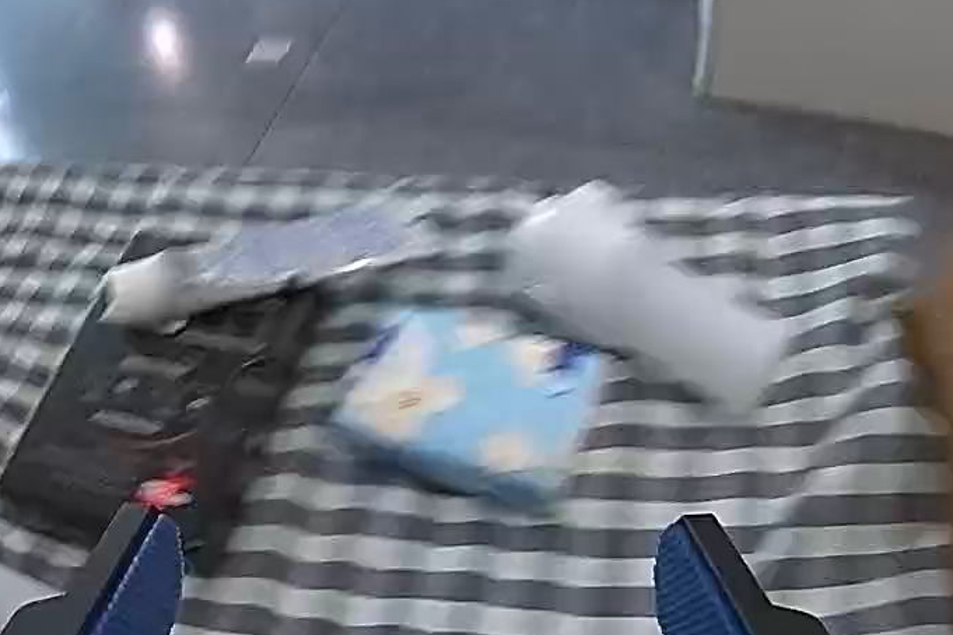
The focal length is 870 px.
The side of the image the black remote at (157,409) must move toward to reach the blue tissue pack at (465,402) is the right.
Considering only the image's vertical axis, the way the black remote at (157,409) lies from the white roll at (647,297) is down.
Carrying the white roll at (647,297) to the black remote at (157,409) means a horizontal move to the left in the frame.
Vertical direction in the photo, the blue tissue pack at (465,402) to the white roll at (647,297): up.
